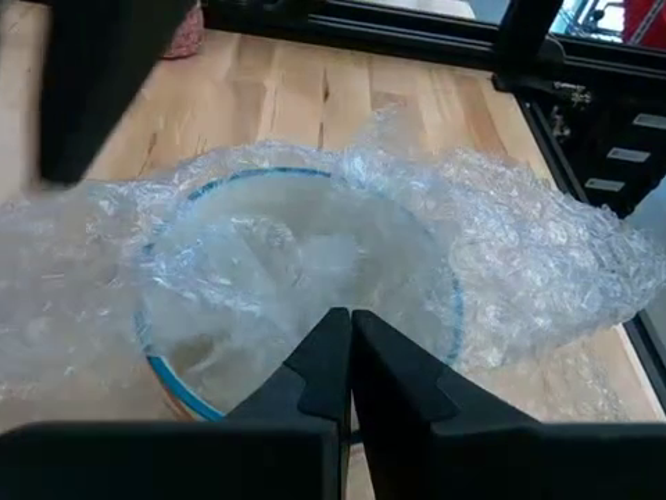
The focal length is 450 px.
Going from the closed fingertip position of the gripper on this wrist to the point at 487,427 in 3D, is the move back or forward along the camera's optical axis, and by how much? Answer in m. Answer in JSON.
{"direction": "back", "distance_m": 0.053}

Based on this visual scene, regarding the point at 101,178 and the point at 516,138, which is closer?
the point at 101,178

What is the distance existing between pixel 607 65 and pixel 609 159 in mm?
88

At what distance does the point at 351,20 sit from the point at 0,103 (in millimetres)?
265

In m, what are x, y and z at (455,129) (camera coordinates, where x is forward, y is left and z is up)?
(0.323, -0.086, 0.085)

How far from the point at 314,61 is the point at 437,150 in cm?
12.5

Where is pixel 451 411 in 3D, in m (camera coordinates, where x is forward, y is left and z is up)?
(0.061, -0.016, -0.022)

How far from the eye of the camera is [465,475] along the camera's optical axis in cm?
4.7

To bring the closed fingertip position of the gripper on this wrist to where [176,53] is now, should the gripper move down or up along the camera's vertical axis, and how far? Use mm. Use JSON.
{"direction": "up", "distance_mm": 161}

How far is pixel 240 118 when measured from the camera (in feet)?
0.962

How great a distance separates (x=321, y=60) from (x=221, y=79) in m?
0.085

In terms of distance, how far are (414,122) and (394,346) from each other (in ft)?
0.870

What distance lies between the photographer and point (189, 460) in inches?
1.32

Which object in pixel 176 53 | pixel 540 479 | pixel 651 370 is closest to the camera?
pixel 540 479

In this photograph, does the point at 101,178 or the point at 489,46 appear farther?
the point at 489,46

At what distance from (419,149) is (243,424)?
0.289 meters

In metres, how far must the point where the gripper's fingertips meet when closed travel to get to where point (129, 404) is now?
0.107

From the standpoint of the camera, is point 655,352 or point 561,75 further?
point 561,75

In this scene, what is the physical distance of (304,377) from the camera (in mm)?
70

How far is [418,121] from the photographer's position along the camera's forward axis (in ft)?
1.059

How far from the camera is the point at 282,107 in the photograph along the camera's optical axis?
0.308m

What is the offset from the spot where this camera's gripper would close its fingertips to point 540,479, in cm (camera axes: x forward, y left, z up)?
(-7.4, -1.2, 0.2)

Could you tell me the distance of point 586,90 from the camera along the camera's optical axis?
0.394 metres

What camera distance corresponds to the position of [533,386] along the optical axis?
20.5cm

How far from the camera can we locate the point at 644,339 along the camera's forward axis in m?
0.233

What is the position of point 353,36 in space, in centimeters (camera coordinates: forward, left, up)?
(36.5, -1.6, 17.2)

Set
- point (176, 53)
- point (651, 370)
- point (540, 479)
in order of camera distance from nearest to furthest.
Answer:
1. point (540, 479)
2. point (651, 370)
3. point (176, 53)
